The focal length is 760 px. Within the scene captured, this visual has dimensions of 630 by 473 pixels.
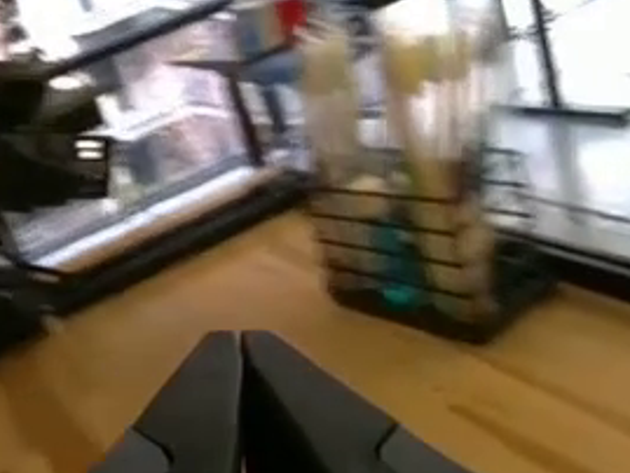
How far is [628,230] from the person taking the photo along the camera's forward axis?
2.428m

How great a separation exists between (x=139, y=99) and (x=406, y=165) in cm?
362.2

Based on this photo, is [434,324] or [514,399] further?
[434,324]

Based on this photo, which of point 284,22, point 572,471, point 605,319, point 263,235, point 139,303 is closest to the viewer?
point 572,471

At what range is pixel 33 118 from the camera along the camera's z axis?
59.5cm

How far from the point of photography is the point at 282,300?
650 millimetres

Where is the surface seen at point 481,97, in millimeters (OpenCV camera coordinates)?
(98, -85, 485)

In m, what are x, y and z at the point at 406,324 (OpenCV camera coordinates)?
(0.062, 0.062, 0.560)

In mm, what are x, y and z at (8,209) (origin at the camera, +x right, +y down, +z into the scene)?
(-238, -21, 559)

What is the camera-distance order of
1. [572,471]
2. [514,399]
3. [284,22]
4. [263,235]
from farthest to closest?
[284,22]
[263,235]
[514,399]
[572,471]

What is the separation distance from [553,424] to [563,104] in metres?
3.325

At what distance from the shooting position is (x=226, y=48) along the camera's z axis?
2.701 metres

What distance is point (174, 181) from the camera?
407.8 cm

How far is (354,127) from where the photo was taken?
561 millimetres

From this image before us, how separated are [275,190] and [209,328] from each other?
271mm

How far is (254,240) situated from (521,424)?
0.416 m

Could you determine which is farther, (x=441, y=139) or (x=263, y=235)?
(x=263, y=235)

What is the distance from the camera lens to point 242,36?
99.20 inches

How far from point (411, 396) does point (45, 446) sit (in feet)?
0.870

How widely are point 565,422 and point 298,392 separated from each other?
0.375m

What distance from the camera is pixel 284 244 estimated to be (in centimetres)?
76.4

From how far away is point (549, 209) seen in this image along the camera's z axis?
2742 millimetres

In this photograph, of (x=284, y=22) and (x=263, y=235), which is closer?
(x=263, y=235)
